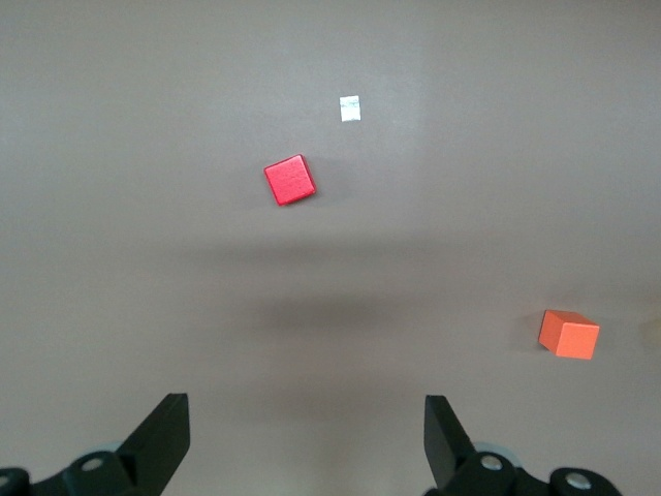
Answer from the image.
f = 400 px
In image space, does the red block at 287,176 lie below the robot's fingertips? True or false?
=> False.
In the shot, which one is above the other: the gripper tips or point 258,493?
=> The gripper tips.
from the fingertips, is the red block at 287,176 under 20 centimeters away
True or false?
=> False.
